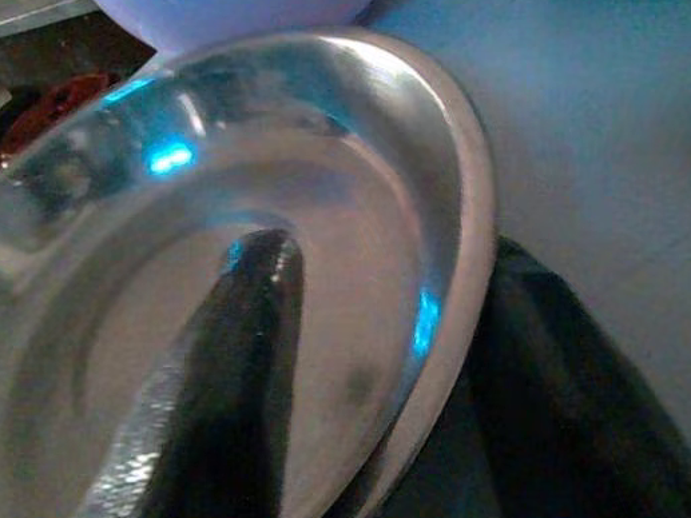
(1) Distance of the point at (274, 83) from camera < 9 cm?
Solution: no
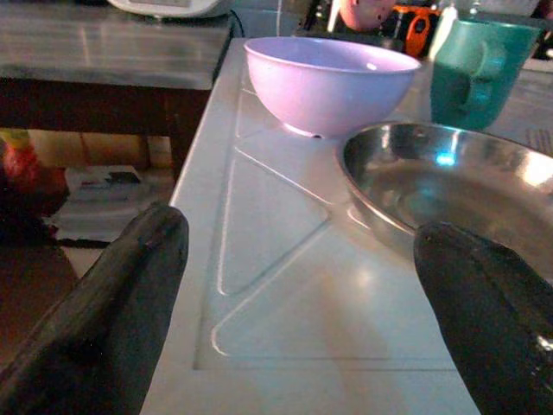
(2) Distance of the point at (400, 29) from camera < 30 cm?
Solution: no
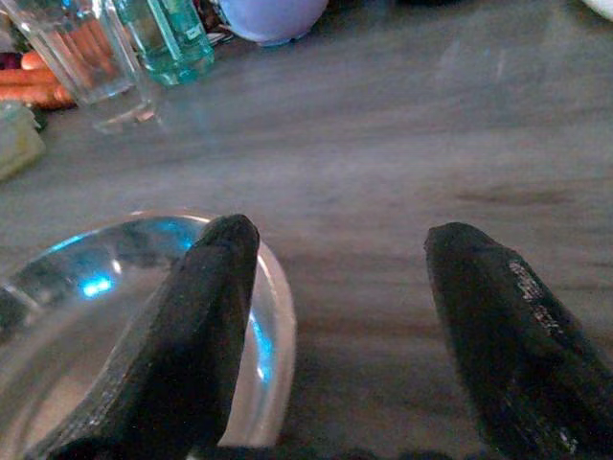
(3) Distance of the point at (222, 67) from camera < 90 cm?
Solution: yes
